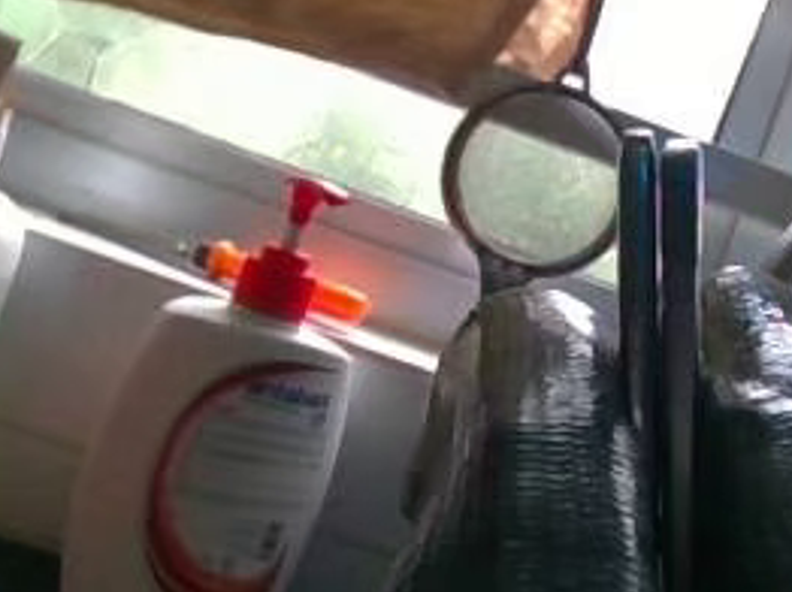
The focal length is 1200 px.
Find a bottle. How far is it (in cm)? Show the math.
Position in the image: (216, 445)
Endpoints: (124, 377), (334, 464)
Apparent size = √((334 − 124)² + (464 − 377)²) = 227 px
Real size ≈ 8.9 cm
Depth = focal length × real size / apparent size = 1200 × 8.9 / 227 = 47.0 cm
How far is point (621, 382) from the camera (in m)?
0.080
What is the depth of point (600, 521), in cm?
6.6
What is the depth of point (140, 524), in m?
0.446
